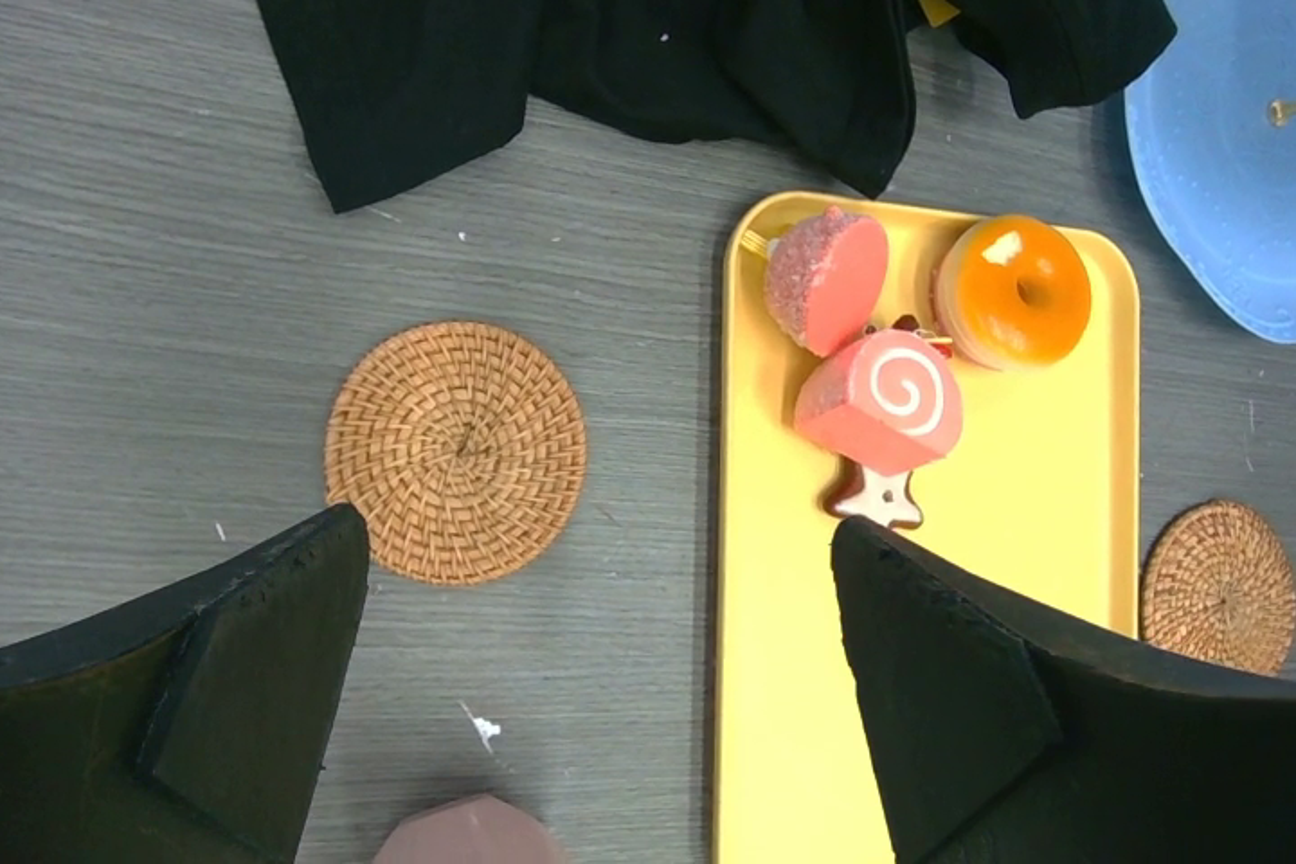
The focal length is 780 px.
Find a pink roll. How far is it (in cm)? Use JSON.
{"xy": [879, 402], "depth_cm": 29.6}
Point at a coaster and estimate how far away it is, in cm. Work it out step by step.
Location: (454, 452)
Edge pixels: (324, 452), (587, 452)
Apparent span = 587 − 324 = 263 px
Physical span ≈ 9.7 cm
Depth = focal length × physical span ÷ apparent span = 780 × 9.7 ÷ 263 = 28.8 cm
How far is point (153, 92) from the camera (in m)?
0.265
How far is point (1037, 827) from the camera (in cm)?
7.7
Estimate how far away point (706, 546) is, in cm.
32.3
